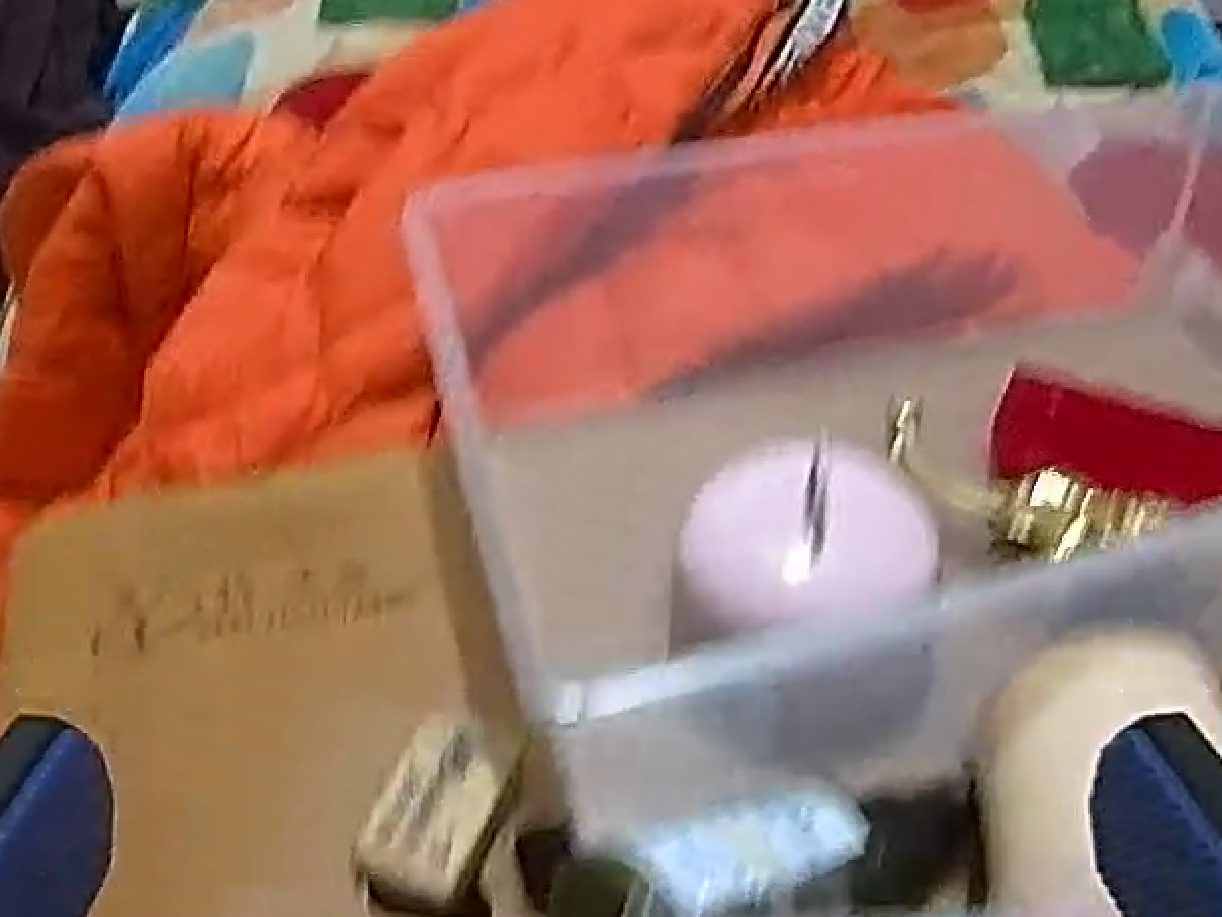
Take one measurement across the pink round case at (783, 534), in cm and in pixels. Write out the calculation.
True size ≈ 5.7 cm
Opposite edges: (676, 553), (929, 509)
Apparent size = sqrt((929 - 676)^2 + (553 - 509)^2) = 257 px
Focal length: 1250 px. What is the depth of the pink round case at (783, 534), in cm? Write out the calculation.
Distance = focal length * true size / apparent size = 1250 * 5.7 / 257 = 27.7 cm
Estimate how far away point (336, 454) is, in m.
0.377
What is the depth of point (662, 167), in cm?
32.3
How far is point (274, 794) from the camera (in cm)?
26.5
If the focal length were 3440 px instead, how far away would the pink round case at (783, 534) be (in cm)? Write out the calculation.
Distance = focal length * true size / apparent size = 3440 * 5.7 / 257 = 76.3 cm
